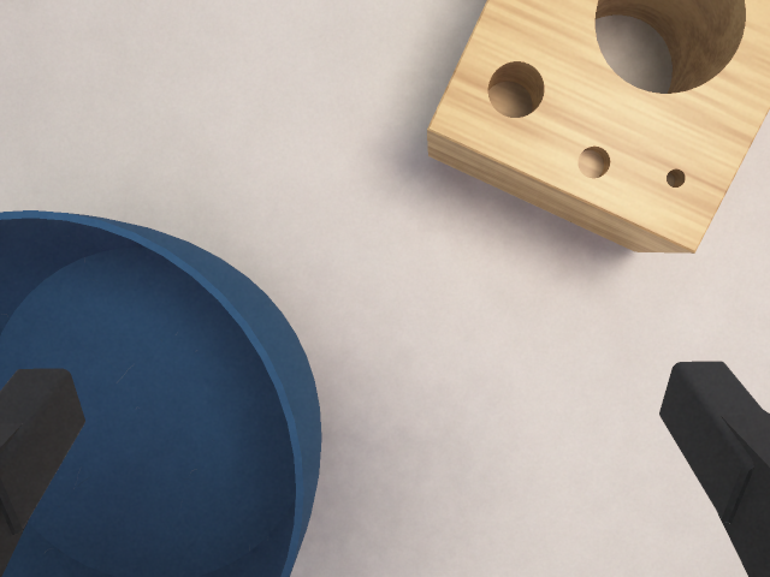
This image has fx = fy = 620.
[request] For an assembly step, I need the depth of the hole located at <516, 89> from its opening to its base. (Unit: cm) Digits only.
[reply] 2
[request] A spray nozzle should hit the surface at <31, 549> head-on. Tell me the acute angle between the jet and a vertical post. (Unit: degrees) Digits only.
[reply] 76
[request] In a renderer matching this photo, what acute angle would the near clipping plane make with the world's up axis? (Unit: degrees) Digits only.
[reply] 84
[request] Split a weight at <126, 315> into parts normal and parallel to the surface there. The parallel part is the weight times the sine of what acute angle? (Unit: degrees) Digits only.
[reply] 0
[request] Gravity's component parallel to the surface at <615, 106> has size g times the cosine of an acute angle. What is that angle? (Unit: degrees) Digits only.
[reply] 90
